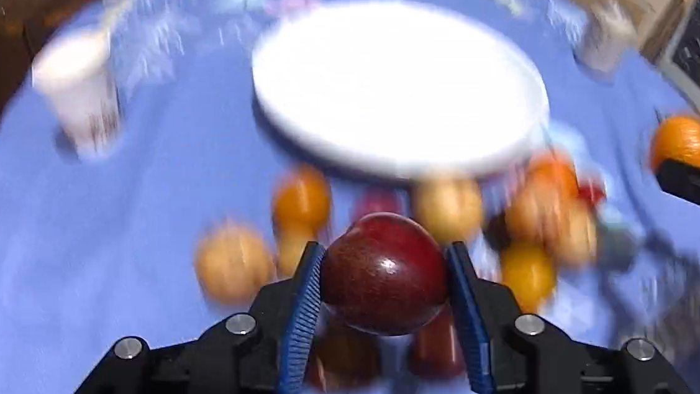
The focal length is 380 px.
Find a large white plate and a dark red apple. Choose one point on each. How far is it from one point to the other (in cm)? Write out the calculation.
Large white plate: pixel (399, 87), depth ≈ 35.3 cm
Dark red apple: pixel (384, 273), depth ≈ 10.5 cm
Difference in the image plane ≈ 10.0 cm
Depth difference = 35.3 − 10.5 = 24.8 cm
Distance = √(difference in the image plane² + depth difference²) = √(10.0² + 24.8²) = 26.7 cm
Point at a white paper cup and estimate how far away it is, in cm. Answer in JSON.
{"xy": [79, 91], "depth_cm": 21.1}
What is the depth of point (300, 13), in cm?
45.8
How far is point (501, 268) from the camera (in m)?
0.209
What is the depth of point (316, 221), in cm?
21.8
